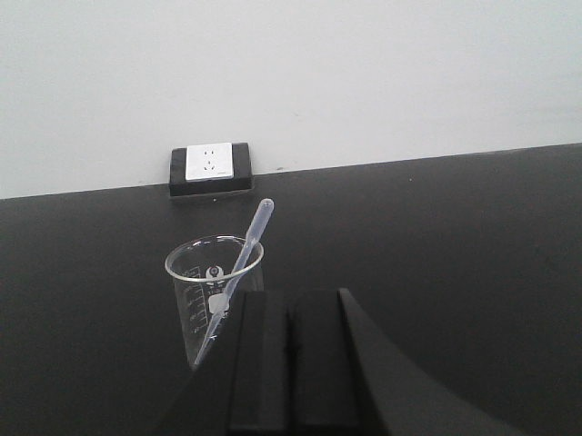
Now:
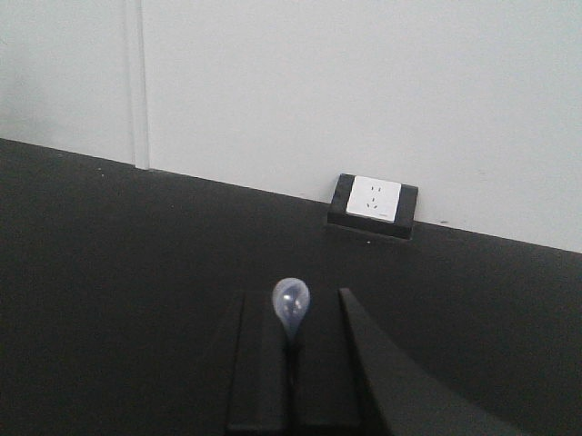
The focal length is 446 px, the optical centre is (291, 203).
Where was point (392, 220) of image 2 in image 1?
[231, 174]
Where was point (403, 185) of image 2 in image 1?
[233, 144]
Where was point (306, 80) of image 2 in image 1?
[106, 64]
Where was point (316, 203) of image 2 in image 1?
[155, 186]
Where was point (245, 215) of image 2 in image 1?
[82, 212]
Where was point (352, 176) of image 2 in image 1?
[183, 149]
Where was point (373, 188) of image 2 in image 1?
[206, 153]
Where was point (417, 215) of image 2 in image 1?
[255, 169]
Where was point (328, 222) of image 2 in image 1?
[172, 196]
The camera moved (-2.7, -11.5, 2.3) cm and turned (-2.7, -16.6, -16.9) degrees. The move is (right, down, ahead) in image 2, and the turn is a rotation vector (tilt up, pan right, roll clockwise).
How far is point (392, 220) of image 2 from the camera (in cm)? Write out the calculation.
Same point in image 1: (231, 174)
Lens distortion: small
Without the rotation = (231, 174) rotated by (2.7, 16.6, 16.9) degrees = (374, 156)
Shift in y = 156 − 220 = -64 px
Pixels from centre = 156 − 203 = -47 px
Depth = (focal length × move down − pixels from centre × move ahead) ÷ shift = (446 × (-11.5) − (-47) × 2.3) ÷ (-64) = (-5129 − (-108.1)) ÷ (-64) = -5020.9 ÷ (-64) = 78.5 cm
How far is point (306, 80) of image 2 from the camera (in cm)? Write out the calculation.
Same point in image 1: (106, 64)
Lens distortion: small
Without the rotation = (106, 64) rotated by (2.7, 16.6, 16.9) degrees = (289, 22)
Shift in y = 22 − 80 = -58 px
Pixels from centre = 22 − 203 = -181 px
Depth = (focal length × move down − pixels from centre × move ahead) ÷ shift = (446 × (-11.5) − (-181) × 2.3) ÷ (-58) = (-5129 − (-416.3)) ÷ (-58) = -4712.7 ÷ (-58) = 81.3 cm
